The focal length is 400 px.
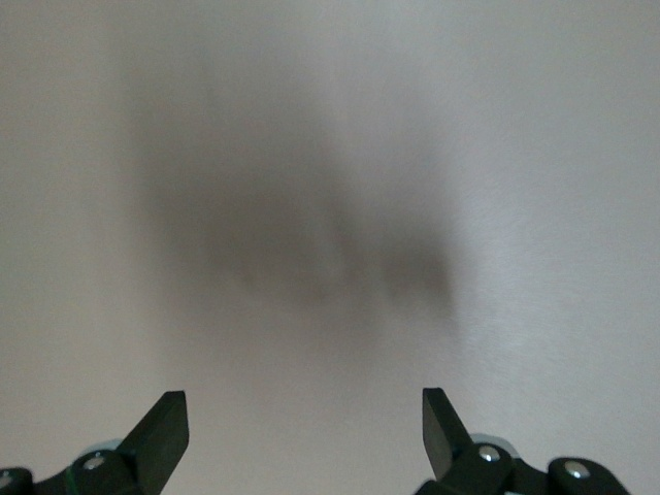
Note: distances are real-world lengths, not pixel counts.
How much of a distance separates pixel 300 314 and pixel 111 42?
0.802 ft

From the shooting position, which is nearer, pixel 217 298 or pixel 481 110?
pixel 481 110

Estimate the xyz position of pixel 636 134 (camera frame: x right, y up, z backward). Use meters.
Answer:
(0.169, 0.064, -0.220)

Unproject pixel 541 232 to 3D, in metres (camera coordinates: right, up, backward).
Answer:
(0.122, 0.010, -0.231)

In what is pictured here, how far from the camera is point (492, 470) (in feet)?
0.319

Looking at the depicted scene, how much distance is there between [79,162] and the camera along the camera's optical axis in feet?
0.987

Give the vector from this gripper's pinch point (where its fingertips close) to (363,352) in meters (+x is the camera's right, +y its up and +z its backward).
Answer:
(0.031, -0.006, -0.092)

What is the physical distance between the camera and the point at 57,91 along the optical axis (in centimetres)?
30.5

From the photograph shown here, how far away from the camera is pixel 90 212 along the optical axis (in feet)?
0.983

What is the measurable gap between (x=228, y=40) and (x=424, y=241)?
0.191 metres

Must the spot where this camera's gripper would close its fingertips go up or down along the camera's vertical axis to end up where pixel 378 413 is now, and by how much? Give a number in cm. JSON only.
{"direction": "down", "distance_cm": 4.5}

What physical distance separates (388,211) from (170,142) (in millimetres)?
163

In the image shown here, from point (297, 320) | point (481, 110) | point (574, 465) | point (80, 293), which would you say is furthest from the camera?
point (80, 293)

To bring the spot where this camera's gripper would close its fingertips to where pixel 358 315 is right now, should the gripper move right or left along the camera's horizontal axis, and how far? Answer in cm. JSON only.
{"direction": "right", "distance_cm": 2.7}

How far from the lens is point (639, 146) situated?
219 millimetres

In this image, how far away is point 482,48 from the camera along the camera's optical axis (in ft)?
0.778

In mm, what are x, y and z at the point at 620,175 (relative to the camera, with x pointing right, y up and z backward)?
(162, 41, -222)

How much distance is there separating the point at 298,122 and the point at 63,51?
0.200m

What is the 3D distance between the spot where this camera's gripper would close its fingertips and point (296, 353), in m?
0.103

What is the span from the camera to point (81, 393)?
11.95 inches

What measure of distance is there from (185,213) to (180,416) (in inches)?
6.72

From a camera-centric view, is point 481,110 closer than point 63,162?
Yes

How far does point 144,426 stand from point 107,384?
0.706ft

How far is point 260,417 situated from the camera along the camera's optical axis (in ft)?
0.890

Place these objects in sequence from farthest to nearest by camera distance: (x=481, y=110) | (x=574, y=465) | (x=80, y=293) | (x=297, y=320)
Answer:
(x=80, y=293), (x=297, y=320), (x=481, y=110), (x=574, y=465)

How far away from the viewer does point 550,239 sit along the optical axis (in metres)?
0.230

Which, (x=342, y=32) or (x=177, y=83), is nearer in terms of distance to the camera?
(x=342, y=32)
